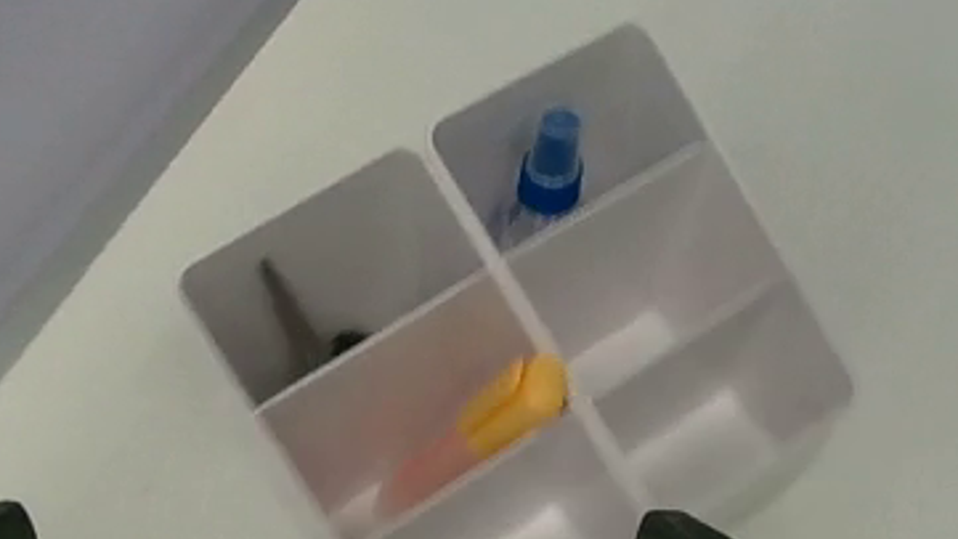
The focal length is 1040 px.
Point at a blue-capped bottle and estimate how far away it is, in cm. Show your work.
Pixel: (550, 176)
Edges: (520, 171), (579, 197)
Size in pixels = √((579 − 520)² + (197 − 171)²) = 64 px
True size ≈ 2.3 cm
Distance = focal length × true size / size in pixels = 1040 × 2.3 / 64 = 37.4 cm
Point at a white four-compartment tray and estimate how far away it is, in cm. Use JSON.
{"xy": [709, 381], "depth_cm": 40.6}
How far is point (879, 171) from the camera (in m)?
0.484
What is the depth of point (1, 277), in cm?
49.6
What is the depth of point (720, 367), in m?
0.402
